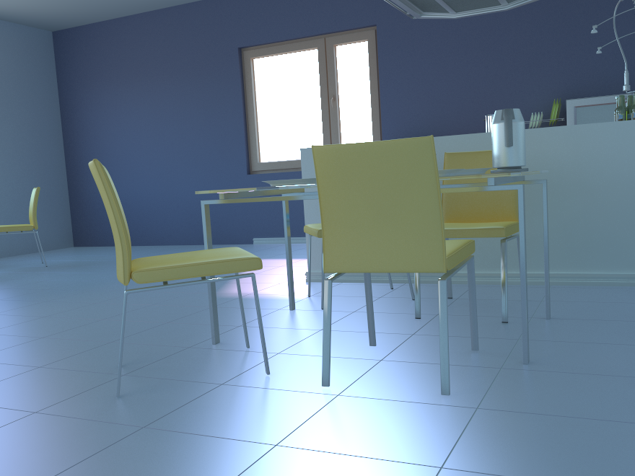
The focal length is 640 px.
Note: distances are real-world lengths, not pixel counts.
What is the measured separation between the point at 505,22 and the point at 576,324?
364cm

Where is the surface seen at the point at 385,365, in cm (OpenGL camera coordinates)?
(22, -41, -204)

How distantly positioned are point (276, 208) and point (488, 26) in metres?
2.60

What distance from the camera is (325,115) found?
242 inches

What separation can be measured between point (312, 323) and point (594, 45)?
3.71 meters

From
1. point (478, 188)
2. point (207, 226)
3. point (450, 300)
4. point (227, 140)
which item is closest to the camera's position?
point (478, 188)

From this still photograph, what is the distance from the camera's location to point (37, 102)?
727 cm

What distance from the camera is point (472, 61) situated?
215 inches

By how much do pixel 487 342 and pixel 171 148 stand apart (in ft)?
17.4

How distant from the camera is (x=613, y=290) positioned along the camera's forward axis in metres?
3.02

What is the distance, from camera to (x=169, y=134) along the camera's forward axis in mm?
6905

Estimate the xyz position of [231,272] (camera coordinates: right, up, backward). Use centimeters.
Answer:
(-26, -10, -195)

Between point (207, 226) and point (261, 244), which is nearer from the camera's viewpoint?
point (207, 226)

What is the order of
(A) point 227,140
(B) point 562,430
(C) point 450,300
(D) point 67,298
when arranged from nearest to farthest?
1. (B) point 562,430
2. (C) point 450,300
3. (D) point 67,298
4. (A) point 227,140

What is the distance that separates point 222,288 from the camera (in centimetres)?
381

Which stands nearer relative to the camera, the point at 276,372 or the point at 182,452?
the point at 182,452

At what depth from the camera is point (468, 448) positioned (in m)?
1.38

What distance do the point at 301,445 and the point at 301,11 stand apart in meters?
5.32

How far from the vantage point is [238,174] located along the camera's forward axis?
21.6 ft

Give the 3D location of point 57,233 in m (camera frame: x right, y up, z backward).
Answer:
(-3.01, 0.05, -7.47)

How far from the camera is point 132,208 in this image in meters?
7.23

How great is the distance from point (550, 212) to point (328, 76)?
336cm

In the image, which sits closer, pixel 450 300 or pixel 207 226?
pixel 207 226
